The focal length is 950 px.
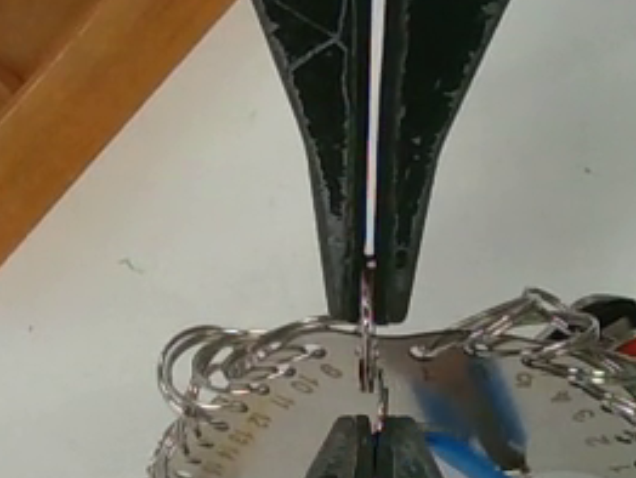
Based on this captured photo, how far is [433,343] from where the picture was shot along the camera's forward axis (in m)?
0.17

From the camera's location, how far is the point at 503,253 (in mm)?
322

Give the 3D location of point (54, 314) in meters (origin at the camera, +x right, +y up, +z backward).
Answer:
(-0.116, -0.034, -0.427)

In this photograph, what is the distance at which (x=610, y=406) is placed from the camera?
0.17 m

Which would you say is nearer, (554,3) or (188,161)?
(554,3)

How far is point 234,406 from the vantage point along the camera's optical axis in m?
0.19

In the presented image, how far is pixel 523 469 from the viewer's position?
181 mm

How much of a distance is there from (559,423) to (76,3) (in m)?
0.41

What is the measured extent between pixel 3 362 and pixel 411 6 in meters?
0.36

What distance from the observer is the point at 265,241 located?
0.38m

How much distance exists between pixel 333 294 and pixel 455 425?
0.04m

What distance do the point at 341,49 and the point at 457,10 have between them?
1.6 cm

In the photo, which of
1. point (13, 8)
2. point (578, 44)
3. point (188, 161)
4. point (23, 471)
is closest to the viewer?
point (578, 44)

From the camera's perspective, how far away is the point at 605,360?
0.17 metres

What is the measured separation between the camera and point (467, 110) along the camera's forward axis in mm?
359

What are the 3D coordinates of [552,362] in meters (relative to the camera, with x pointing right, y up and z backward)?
(0.042, -0.022, -0.167)

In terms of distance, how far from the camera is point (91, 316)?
41.5 cm

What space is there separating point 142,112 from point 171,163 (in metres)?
0.04

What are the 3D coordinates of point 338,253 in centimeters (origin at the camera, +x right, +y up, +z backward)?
(0.3, -0.2, -14.7)

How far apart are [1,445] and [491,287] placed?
224 mm

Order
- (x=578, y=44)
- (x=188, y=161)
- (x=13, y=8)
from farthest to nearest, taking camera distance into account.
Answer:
1. (x=13, y=8)
2. (x=188, y=161)
3. (x=578, y=44)

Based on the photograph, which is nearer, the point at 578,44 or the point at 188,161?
the point at 578,44
